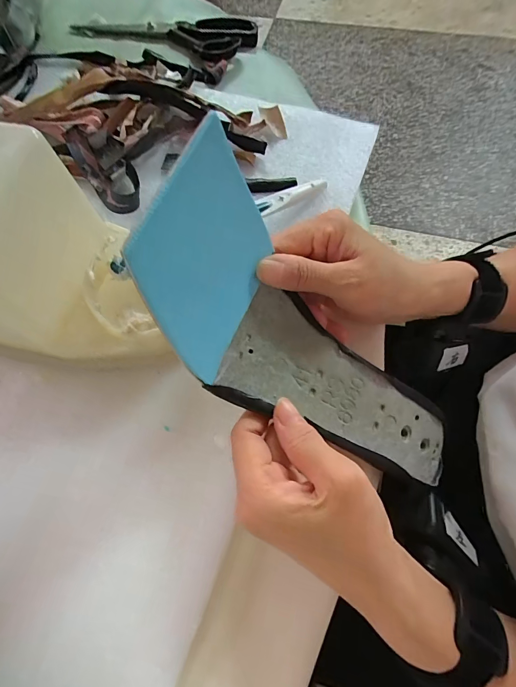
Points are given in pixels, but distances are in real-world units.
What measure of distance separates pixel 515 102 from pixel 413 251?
0.726 meters

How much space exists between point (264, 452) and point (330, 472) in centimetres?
3.9

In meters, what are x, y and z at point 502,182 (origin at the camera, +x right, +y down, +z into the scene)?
(0.789, -0.520, 1.158)

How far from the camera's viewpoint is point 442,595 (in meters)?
0.193

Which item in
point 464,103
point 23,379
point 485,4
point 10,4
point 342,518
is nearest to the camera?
point 342,518

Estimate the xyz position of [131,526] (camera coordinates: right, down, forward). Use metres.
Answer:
(-0.077, 0.111, 0.217)

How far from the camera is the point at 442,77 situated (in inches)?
52.79

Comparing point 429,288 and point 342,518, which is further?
point 429,288

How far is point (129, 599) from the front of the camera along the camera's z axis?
203 mm

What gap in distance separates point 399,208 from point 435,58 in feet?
2.422

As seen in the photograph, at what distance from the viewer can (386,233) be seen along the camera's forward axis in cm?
111.1

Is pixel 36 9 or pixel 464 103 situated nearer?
pixel 36 9

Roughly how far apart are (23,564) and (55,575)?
2.0 cm

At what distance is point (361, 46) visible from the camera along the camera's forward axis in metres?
1.420

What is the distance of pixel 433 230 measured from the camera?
3.633 feet

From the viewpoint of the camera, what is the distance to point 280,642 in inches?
7.86

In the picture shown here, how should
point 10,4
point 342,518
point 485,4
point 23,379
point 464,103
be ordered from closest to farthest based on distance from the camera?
point 342,518
point 23,379
point 10,4
point 464,103
point 485,4

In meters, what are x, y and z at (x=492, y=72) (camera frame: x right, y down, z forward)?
(0.860, -0.995, 1.318)

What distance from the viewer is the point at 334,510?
0.534ft

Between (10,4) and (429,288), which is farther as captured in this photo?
(10,4)

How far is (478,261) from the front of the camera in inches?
10.38

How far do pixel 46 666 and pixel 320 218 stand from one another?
0.931 feet

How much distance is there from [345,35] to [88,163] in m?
1.652
